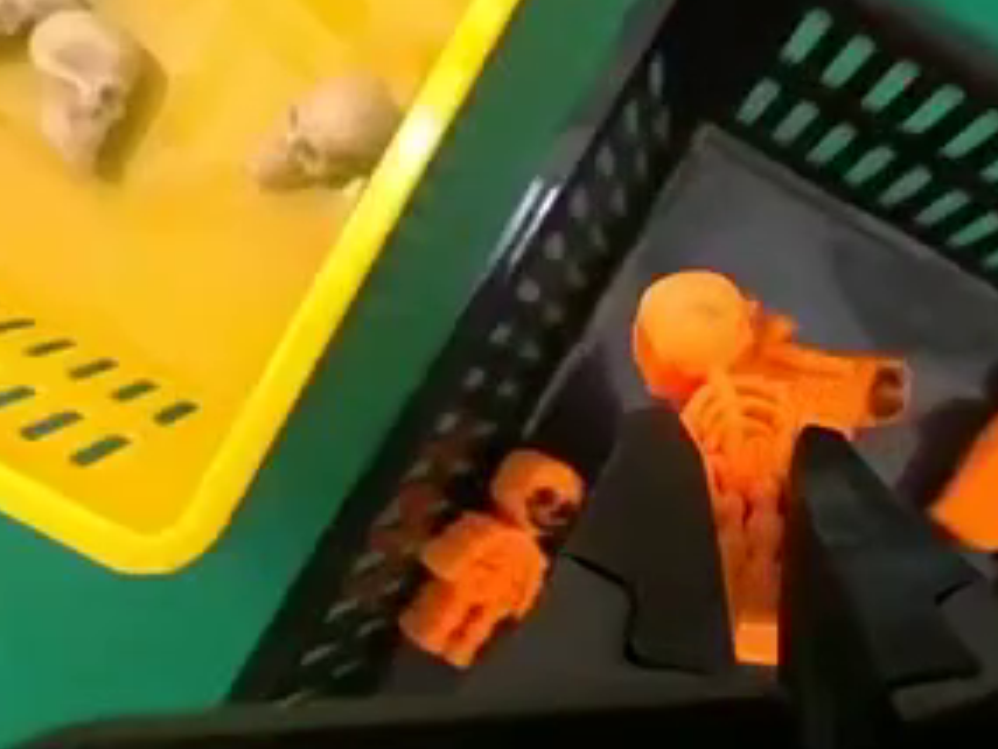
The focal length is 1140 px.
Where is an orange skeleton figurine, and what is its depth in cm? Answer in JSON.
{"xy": [477, 561], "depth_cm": 17.8}
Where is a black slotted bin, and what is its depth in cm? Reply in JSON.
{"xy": [821, 145], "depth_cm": 18.8}
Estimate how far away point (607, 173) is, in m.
0.16
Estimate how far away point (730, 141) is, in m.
0.20
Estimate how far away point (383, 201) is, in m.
0.14
